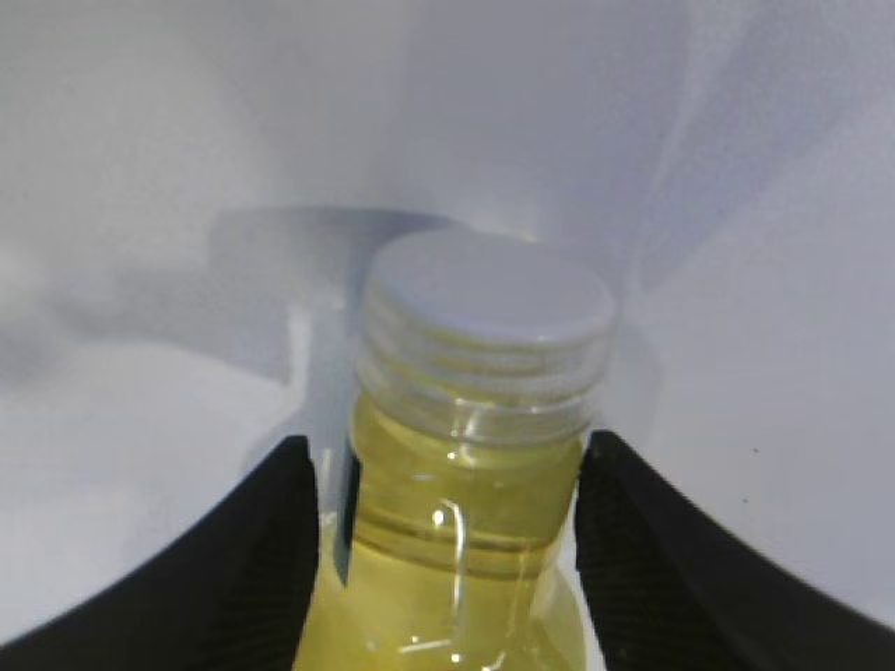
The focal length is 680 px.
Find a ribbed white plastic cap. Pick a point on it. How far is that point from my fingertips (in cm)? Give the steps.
Where the fingertips would meet: pixel (443, 453), depth ≈ 12.1 cm
Ribbed white plastic cap: pixel (485, 329), depth ≈ 14.0 cm
Ahead = object depth - fingertip depth = 14.0 - 12.1 = 1.9 cm
Right of the fingertips ≈ 0.8 cm
Down from the fingertips ≈ -2.1 cm
Straight-line distance = √(ahead² + right² + down²) = √(1.9² + 0.8² + (-2.1)²) = 2.9 cm
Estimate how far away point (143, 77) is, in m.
0.121
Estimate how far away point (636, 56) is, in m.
0.122
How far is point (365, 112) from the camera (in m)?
0.125
